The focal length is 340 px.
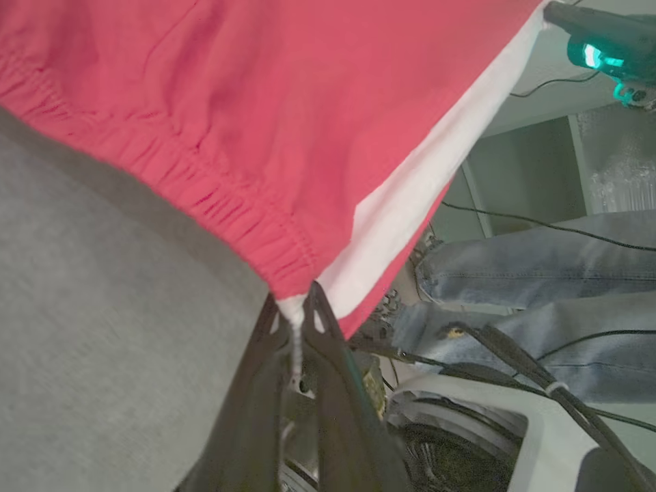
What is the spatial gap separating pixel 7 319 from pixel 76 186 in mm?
66

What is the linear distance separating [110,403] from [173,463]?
0.07 meters

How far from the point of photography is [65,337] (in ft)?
0.47

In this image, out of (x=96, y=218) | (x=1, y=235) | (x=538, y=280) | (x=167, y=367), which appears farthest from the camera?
(x=538, y=280)

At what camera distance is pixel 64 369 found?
0.14 meters

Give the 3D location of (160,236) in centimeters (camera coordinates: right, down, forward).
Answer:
(-9.2, -0.5, 17.7)

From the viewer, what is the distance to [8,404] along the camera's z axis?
0.413ft

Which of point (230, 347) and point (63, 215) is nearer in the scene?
point (63, 215)

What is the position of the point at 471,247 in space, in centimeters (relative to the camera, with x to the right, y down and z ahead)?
(39.0, 0.6, 95.0)

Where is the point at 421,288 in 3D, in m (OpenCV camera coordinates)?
(0.287, 0.131, 1.056)

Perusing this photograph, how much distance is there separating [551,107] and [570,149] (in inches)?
6.21

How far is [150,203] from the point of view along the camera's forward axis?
6.77 inches

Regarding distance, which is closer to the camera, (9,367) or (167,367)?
(9,367)

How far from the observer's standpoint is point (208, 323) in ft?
0.66

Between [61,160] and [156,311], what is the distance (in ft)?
0.29

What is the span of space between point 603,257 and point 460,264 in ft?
1.03

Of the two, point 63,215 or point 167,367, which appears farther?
point 167,367

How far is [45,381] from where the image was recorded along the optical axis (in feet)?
0.45

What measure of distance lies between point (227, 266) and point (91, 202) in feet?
0.28

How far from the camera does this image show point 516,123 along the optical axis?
102.2 centimetres

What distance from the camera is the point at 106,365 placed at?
157 millimetres

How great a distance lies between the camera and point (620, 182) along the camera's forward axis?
3.553ft

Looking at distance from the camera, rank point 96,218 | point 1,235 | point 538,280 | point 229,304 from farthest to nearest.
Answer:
point 538,280 → point 229,304 → point 96,218 → point 1,235
